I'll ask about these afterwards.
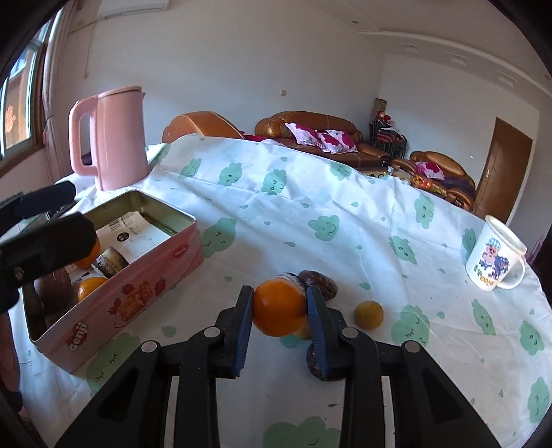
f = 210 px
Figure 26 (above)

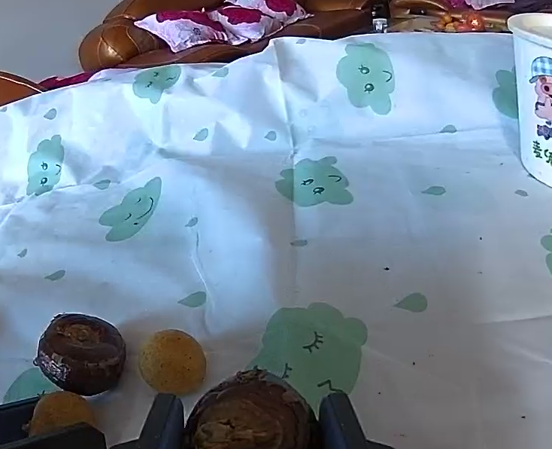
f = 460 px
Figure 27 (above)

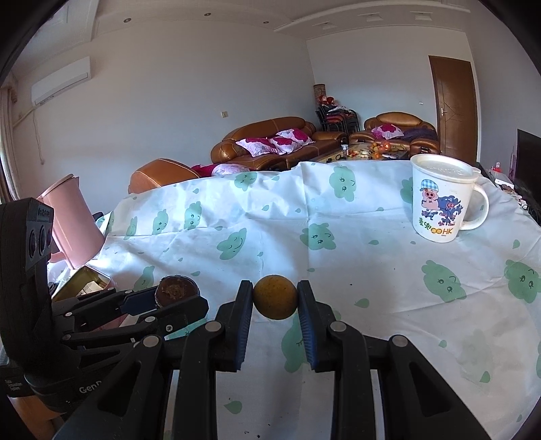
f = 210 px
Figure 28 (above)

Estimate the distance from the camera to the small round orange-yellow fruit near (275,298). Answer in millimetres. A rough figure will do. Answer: 108 millimeters
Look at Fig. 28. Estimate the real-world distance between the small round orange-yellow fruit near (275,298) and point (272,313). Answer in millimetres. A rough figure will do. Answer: 9 millimeters
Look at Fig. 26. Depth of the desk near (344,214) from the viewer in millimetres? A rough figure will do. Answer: 320 millimeters
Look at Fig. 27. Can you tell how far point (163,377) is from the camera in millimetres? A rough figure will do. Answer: 165 millimeters
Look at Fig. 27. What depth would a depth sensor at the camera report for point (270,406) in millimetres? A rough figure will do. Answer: 109 millimeters
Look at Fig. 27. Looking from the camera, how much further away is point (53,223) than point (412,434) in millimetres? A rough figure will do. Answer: 173 millimeters
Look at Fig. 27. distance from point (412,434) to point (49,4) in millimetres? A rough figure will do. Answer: 2893 millimeters
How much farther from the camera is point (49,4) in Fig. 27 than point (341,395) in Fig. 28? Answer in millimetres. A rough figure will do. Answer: 2231 millimeters
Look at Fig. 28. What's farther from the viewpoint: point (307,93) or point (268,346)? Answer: point (307,93)
